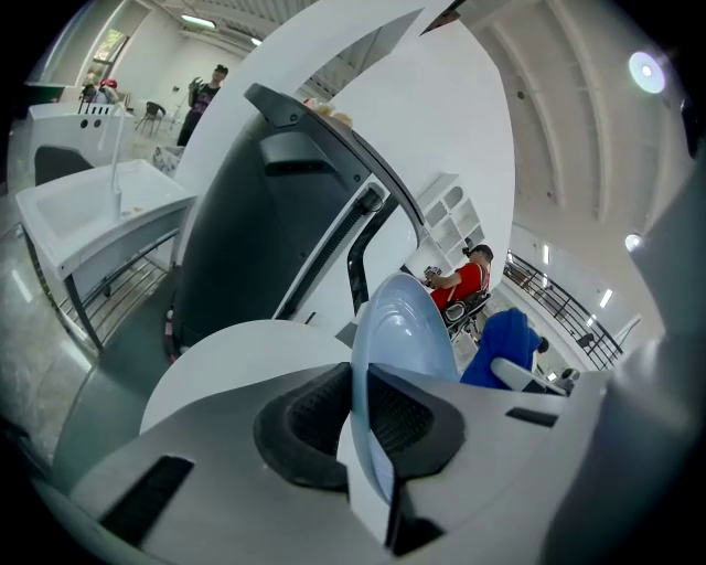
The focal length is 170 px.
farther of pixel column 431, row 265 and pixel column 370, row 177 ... pixel column 431, row 265
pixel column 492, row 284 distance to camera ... 2.9m
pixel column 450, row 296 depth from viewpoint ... 1.3m
